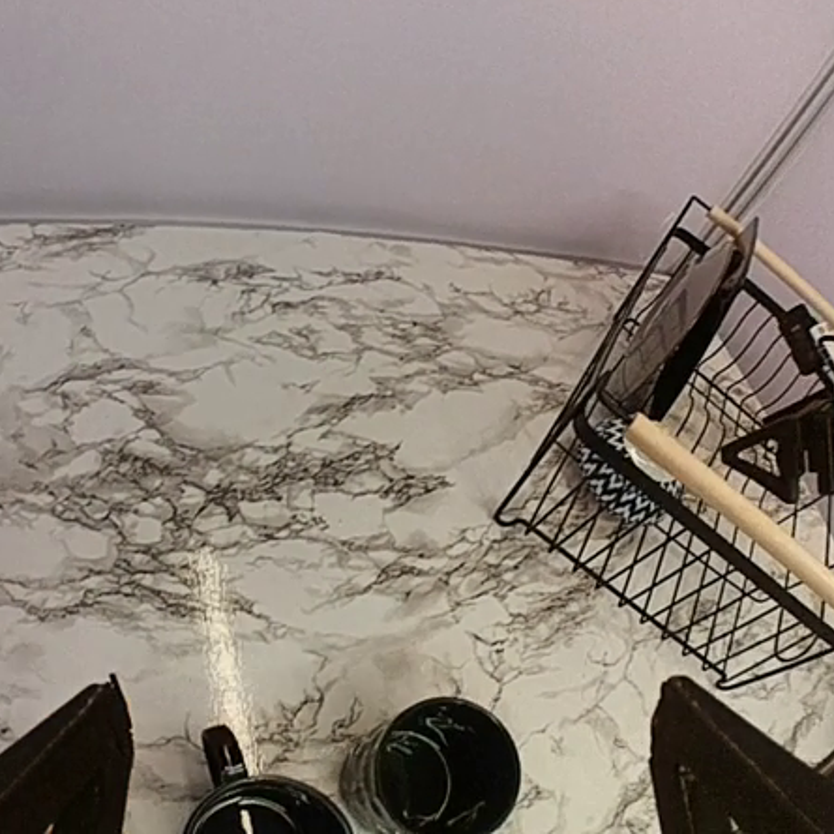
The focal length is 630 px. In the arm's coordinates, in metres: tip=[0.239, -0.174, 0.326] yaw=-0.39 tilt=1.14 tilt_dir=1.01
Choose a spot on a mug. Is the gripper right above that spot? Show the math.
Mug: pixel (265, 804)
Going straight down, the gripper lands at: (232, 789)
Gap right in the picture ~ 0.019 m
Gap up in the picture ~ -0.006 m
Picture right, in the arm's axes = (cos(yaw), sin(yaw)) = (cos(-0.39), sin(-0.39)) = (0.925, -0.380)
Picture up, in the arm's axes = (-sin(yaw), cos(yaw)) = (0.380, 0.925)
Move = gap right * picture right + gap up * picture up = 0.019 * (0.925, -0.380) + (-0.006) * (0.380, 0.925) = (0.015, -0.013) m
New position = tip + move = (0.239, -0.174) + (0.015, -0.013) = (0.254, -0.187) m
Distance to move = sqrt(0.015**2 + (-0.013)**2) = 0.01985 m
Lined up (within 0.02 m)? 0.01985 < 0.02, so yes
